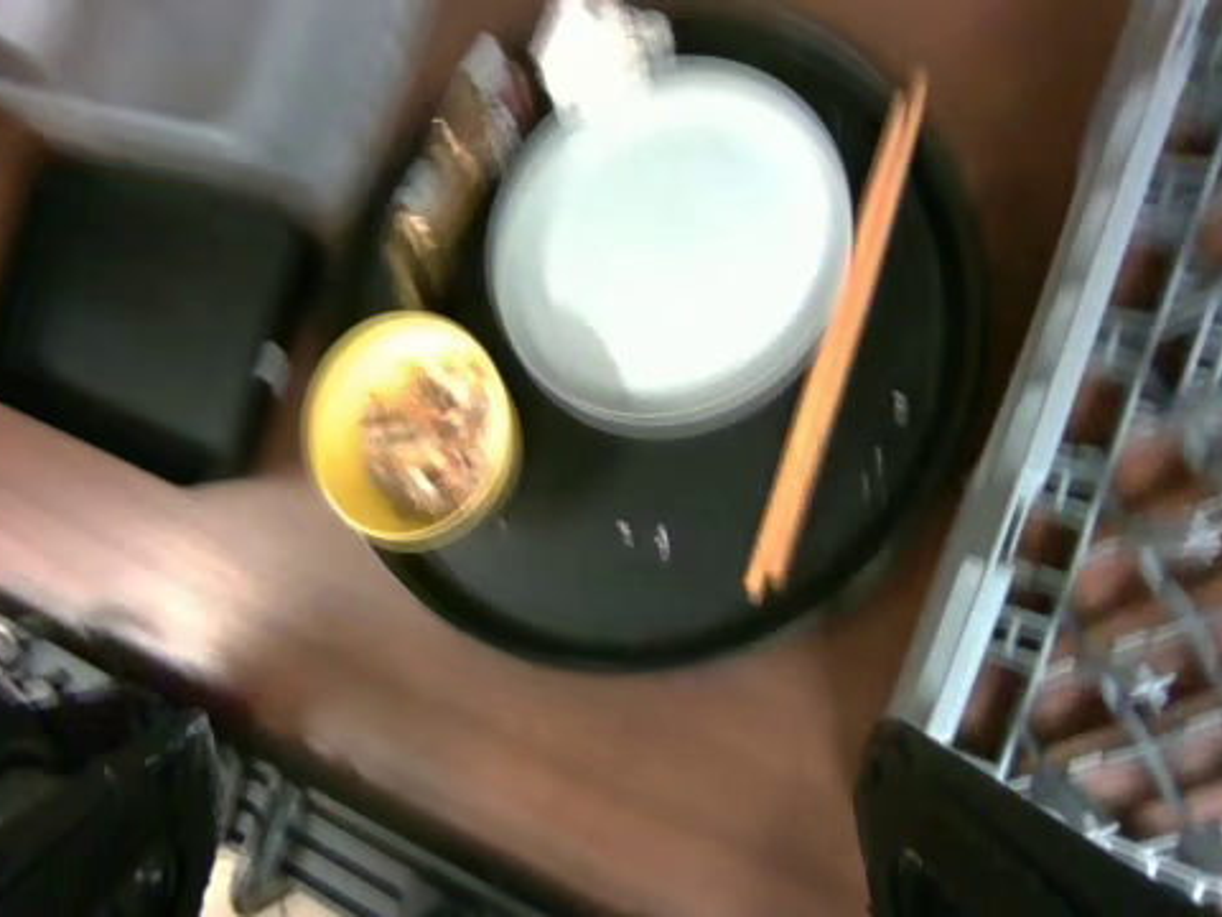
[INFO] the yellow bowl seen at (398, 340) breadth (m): 0.118
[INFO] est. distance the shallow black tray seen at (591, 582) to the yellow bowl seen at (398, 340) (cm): 17.0
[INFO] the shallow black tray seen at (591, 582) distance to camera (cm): 43.9
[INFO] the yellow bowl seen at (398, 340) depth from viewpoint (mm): 459
